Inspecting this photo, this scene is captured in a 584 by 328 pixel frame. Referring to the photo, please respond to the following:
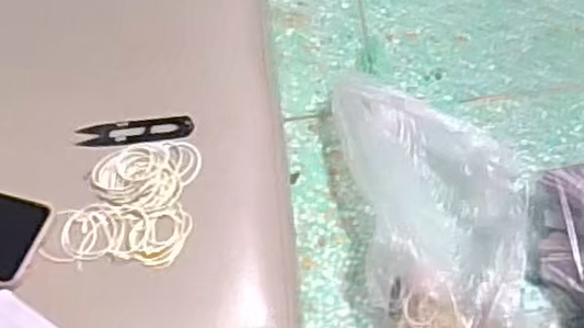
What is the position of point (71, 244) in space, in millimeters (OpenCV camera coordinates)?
(-181, 66, 631)

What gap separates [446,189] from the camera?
1017 mm

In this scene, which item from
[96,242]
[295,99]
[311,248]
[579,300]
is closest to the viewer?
[96,242]

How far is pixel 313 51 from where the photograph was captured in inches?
47.80

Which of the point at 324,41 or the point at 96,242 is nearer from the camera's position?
the point at 96,242

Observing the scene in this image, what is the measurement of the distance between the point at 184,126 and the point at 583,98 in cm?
75.6

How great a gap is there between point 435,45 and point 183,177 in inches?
26.97

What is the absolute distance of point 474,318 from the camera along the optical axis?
0.907m

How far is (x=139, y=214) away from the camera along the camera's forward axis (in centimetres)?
63.7

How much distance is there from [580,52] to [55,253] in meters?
0.936

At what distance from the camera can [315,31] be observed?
123.7cm

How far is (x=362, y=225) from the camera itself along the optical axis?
3.438 feet

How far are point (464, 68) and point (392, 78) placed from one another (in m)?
0.124

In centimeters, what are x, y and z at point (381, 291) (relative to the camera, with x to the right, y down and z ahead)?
(11.6, 16.4, 94.3)

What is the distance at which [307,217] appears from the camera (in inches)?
41.70

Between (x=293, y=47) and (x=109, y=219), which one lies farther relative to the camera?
(x=293, y=47)

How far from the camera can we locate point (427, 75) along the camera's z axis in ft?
3.881

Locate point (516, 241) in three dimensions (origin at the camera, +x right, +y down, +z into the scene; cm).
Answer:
(29.4, 10.3, 93.8)

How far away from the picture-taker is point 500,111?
1.147 meters

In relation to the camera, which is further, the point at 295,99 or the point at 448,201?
the point at 295,99

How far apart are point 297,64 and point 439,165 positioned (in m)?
0.316

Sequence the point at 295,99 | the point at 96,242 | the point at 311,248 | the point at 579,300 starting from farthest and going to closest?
the point at 295,99
the point at 311,248
the point at 579,300
the point at 96,242

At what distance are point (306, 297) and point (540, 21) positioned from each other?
0.646m
